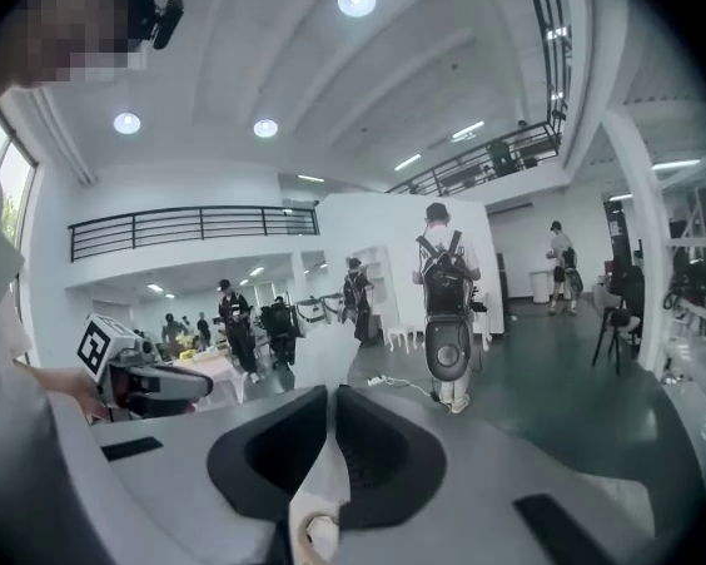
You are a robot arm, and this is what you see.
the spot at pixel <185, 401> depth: 6in
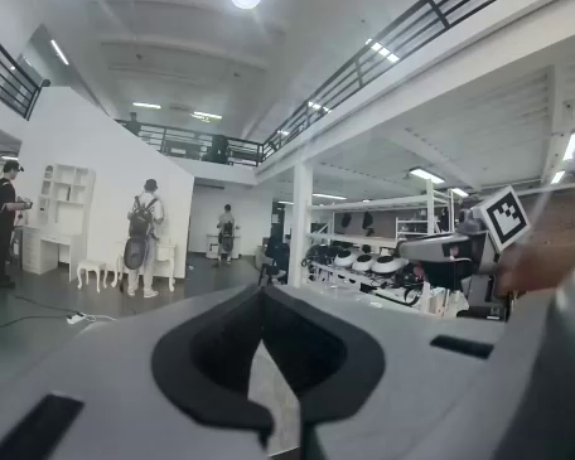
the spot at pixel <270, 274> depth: 123in
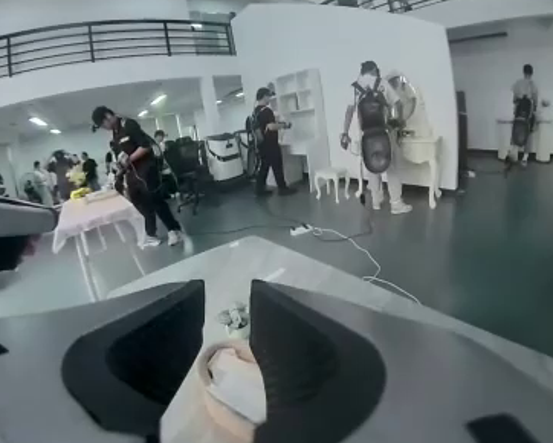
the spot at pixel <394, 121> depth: 90in
